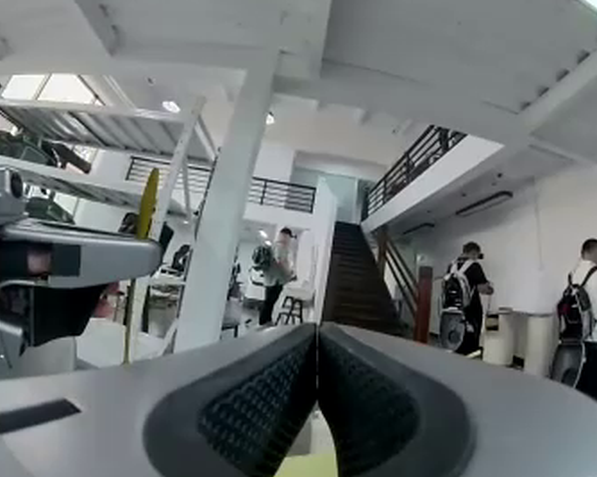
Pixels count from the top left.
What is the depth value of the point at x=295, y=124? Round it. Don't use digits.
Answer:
Twenty-two feet
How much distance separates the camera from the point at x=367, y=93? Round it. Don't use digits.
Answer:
Six feet
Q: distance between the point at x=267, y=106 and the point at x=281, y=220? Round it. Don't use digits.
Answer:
Sixteen feet
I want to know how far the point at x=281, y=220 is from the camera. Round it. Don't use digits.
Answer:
Twenty-two feet
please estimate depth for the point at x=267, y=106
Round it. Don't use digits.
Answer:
Six feet
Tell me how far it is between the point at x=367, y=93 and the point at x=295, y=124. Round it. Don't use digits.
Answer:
Seventeen feet
